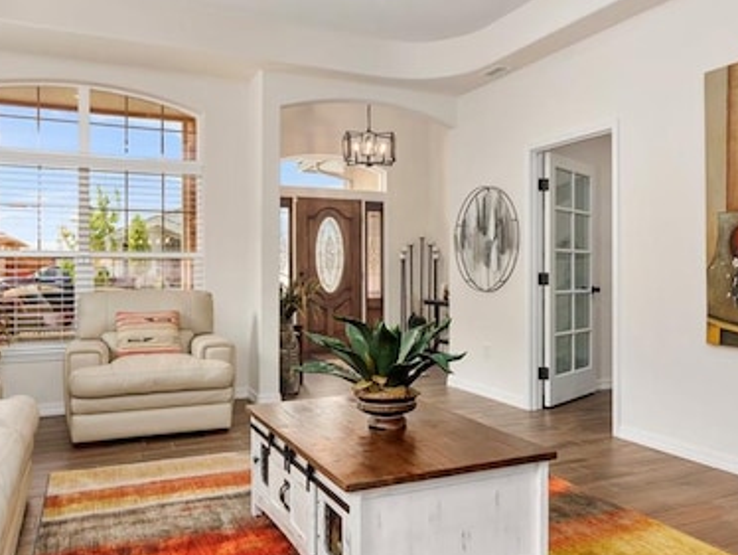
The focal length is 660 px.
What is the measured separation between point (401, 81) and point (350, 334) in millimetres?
3851

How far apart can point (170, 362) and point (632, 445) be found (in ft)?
10.2

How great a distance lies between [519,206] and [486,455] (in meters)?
3.60

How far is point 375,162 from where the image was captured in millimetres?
5984

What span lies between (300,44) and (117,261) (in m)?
2.35

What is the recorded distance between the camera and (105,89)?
556cm

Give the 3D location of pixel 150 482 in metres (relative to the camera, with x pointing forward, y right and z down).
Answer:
(3.52, -1.13, 1.08)

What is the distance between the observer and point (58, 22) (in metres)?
4.70

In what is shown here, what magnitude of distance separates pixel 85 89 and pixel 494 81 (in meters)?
3.39

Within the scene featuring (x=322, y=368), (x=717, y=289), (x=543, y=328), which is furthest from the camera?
(x=543, y=328)

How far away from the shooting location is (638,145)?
4.23 meters

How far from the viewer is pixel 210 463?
385cm

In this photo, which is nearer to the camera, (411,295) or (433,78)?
(433,78)

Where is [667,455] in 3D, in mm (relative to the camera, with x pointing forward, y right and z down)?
(3891, 1822, 1082)

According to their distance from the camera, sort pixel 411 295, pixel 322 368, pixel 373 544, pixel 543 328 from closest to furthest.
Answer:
1. pixel 373 544
2. pixel 322 368
3. pixel 543 328
4. pixel 411 295

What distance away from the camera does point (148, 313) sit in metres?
5.24

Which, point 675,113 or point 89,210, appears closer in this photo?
point 675,113

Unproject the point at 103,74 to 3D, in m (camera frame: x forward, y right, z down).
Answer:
(5.49, -2.12, -1.63)

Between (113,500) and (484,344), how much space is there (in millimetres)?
3524

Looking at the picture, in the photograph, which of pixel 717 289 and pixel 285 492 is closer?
pixel 285 492

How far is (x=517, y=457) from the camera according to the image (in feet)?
6.99

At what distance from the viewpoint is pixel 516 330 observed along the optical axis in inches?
216

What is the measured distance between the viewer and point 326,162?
8923 millimetres
